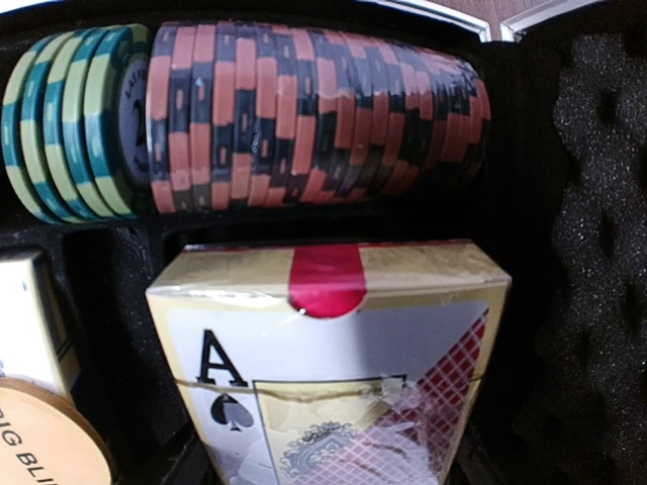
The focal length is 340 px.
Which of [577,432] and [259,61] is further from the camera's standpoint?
[577,432]

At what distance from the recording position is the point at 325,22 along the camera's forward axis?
0.068 m

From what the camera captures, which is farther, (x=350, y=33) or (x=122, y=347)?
(x=122, y=347)

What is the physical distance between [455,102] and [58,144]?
2.90 inches

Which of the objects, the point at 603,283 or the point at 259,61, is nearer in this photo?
the point at 259,61

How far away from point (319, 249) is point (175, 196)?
0.028 m

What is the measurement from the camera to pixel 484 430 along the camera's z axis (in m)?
0.098

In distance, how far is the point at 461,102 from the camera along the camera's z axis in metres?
0.065

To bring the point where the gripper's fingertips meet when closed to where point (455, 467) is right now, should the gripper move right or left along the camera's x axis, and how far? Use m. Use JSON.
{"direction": "right", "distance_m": 0.030}

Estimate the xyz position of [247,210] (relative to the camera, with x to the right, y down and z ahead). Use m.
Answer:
(-0.017, -0.006, 0.071)

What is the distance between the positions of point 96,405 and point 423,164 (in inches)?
3.99

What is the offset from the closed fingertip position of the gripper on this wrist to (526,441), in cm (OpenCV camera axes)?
(6.9, 1.7, 0.2)

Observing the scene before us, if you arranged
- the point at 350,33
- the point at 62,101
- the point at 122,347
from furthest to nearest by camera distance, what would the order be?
the point at 122,347 → the point at 350,33 → the point at 62,101

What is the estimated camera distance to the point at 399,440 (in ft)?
0.206

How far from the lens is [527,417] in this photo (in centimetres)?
9.5

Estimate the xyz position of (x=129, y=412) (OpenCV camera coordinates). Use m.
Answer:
(-0.060, 0.052, 0.083)

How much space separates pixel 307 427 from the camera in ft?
0.198

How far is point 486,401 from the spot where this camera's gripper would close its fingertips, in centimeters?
5.0

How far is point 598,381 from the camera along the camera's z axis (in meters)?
0.069

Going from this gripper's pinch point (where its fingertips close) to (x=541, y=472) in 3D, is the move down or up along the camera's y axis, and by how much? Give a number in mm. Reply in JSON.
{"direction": "down", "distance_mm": 26}

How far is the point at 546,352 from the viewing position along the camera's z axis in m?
0.089

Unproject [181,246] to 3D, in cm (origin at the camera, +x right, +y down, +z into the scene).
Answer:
(-3.3, 0.1, 7.3)

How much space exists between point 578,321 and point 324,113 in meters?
0.088

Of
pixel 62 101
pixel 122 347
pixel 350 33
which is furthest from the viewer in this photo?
pixel 122 347

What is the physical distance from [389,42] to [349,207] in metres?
0.039

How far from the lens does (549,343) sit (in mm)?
88

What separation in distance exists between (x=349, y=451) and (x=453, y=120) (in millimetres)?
72
